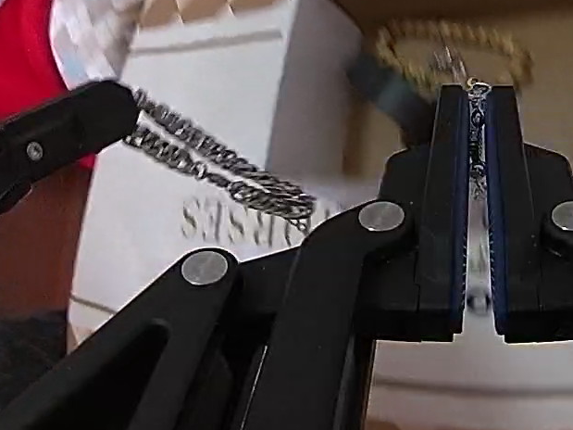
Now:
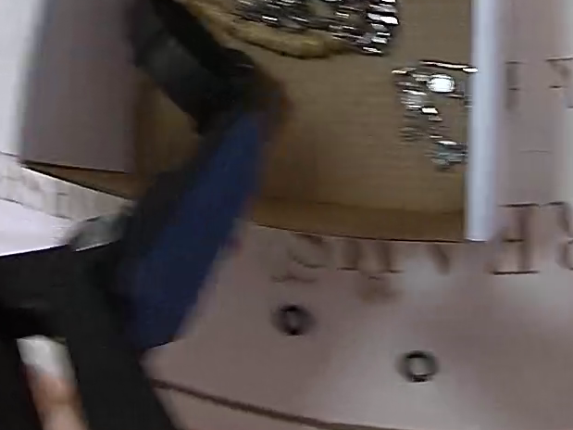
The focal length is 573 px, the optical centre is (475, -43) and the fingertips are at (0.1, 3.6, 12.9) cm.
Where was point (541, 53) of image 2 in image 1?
out of view
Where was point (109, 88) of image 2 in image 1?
[330, 136]
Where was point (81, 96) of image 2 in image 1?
[311, 135]
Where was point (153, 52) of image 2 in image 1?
[380, 92]
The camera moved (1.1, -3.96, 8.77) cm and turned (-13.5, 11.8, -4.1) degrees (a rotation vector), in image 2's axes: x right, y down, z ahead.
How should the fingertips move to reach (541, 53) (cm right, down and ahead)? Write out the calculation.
Match in image 1: out of view, so can't triangulate
Depth by eye ≈ 22.0 cm
Right of the camera = (x - centre x) * depth / focal length = (541 - 475) * 22.0 / 573 = 2.5 cm
Down from the camera = (y - centre y) * depth / focal length = (53 - (-43)) * 22.0 / 573 = 3.7 cm
From the fingertips = (right, down, depth) - fingertips = (2.5, 3.7, 22.0) - (0.1, 3.6, 12.9) = (2.4, 0.1, 9.1) cm
Between the fingers? no
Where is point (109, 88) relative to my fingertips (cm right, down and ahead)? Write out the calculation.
Match in image 1: (330, 136)
Lens distortion: too large to triangulate
Depth by eye ≈ 21.2 cm
Right of the camera ≈ -16.3 cm
Down from the camera ≈ 5.8 cm
From the fingertips = (right, down, depth) - fingertips = (-16.3, 5.8, 21.2) - (0.1, 3.6, 12.9) = (-16.4, 2.2, 8.3) cm
Between the fingers? no
